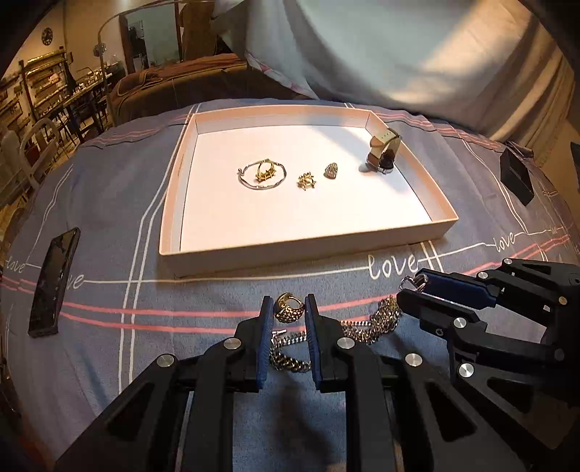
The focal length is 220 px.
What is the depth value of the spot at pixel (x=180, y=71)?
Approx. 75.7 cm
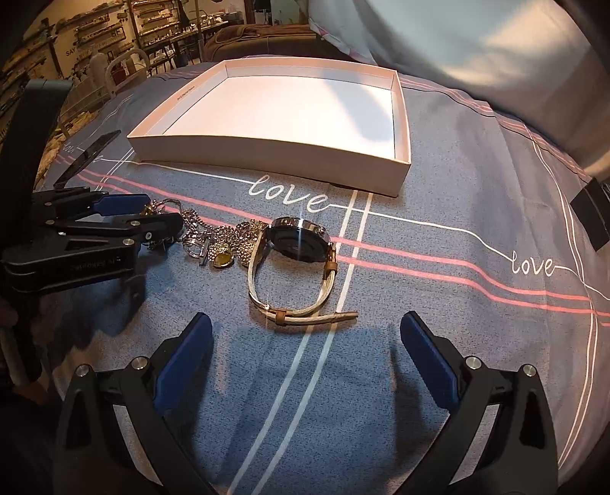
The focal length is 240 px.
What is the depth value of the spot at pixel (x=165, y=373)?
Approx. 6.2 cm
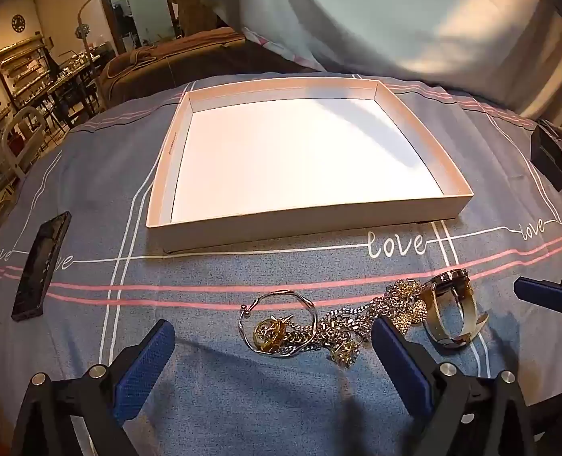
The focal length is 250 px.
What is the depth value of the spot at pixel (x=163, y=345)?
Approx. 9.2 cm
